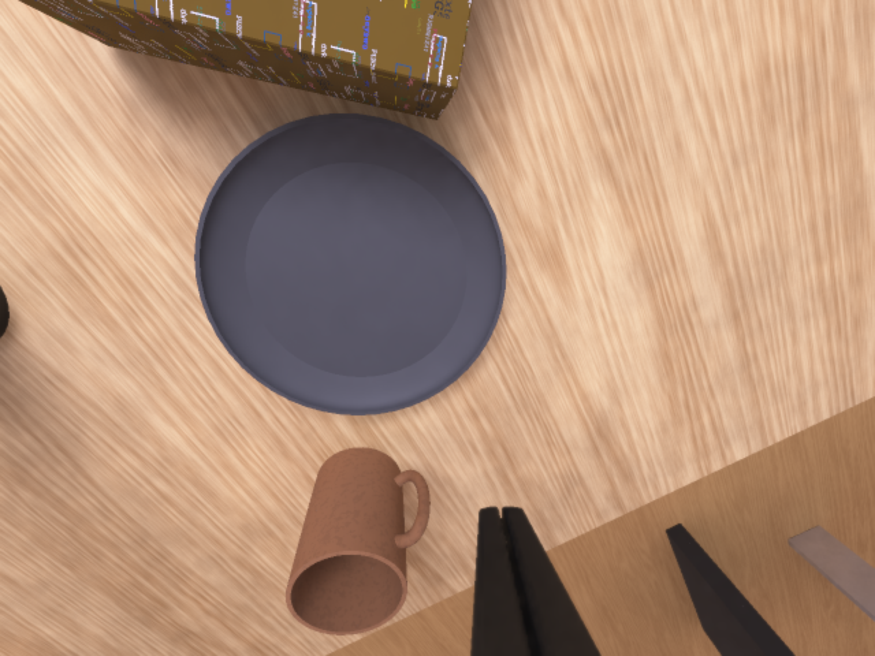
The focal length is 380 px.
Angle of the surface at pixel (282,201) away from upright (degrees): 90
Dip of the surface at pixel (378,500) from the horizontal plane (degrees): 90
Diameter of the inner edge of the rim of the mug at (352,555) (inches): 3
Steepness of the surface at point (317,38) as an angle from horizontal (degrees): 0
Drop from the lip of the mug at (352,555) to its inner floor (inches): 4
